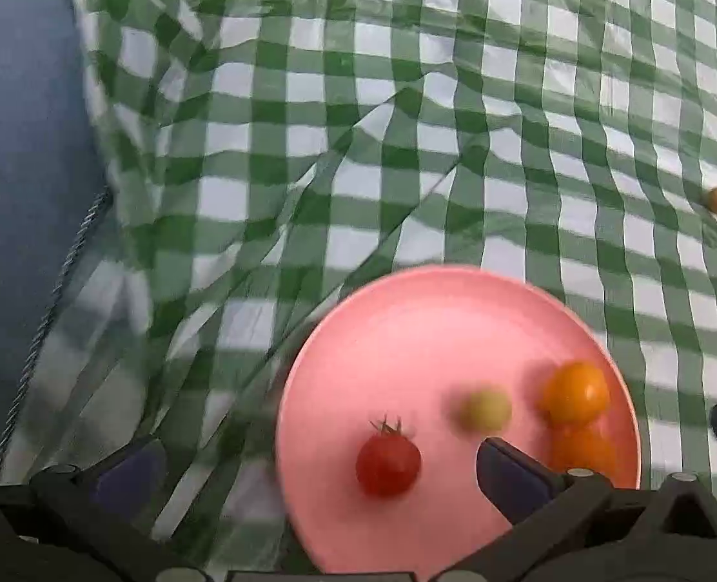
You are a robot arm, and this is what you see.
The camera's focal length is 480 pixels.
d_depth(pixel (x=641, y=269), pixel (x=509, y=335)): 2.1 inches
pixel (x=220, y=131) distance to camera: 13.1 inches
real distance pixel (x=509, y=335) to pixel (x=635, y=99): 12.5 inches
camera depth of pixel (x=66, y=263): 9.3 inches
